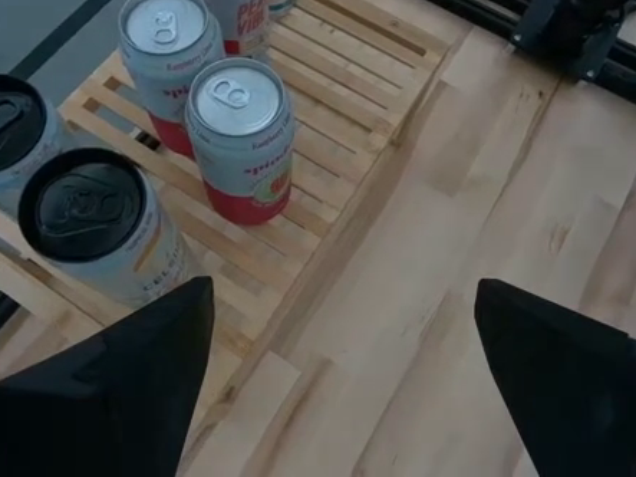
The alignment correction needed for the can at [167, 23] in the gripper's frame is 97 millimeters to the left and 73 millimeters up.
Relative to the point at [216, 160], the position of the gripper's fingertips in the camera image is lower.
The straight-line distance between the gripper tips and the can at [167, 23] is 241 millimeters.
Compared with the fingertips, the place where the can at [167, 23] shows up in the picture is higher.
